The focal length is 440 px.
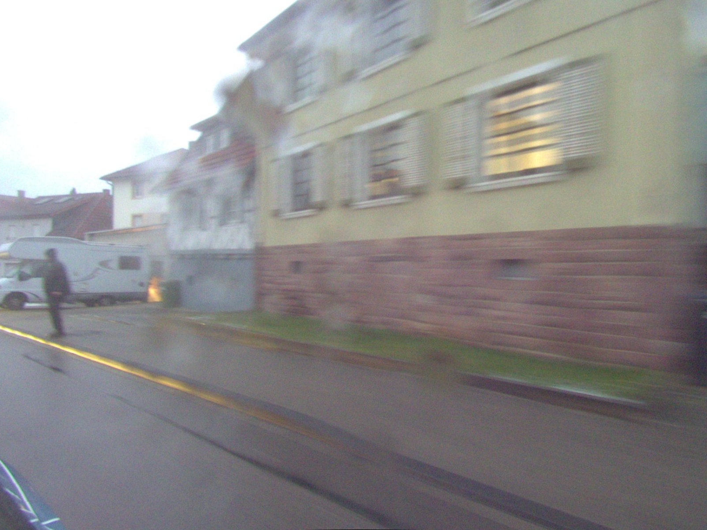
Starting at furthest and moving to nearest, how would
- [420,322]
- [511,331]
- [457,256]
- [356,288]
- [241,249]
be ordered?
1. [241,249]
2. [356,288]
3. [420,322]
4. [457,256]
5. [511,331]

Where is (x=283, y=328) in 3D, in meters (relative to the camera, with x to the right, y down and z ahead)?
(-1.49, 1.32, 9.46)

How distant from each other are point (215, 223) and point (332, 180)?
637 cm

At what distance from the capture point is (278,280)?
39.4ft

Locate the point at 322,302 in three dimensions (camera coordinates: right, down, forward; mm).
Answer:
(-738, 879, 10543)

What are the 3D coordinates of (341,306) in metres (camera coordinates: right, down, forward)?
(-0.26, 0.91, 9.91)

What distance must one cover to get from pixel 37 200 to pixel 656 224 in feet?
191

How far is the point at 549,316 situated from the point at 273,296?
7654mm

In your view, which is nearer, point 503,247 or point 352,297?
point 503,247

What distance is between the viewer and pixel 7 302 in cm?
1745

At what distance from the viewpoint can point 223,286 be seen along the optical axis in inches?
585

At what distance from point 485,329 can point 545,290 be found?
1212mm

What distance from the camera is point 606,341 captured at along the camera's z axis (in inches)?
230

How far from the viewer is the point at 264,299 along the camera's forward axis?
12.5m

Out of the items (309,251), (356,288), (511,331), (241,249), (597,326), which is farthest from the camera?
(241,249)

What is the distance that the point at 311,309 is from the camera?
1083 centimetres

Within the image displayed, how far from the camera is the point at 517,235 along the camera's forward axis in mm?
6799

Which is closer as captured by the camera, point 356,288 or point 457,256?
point 457,256

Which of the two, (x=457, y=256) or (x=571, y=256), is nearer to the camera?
(x=571, y=256)

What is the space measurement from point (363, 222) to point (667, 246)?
5.60 m

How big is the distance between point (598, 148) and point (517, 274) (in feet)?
7.01

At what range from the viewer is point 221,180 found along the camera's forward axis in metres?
14.1

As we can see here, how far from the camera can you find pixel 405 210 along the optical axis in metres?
8.59
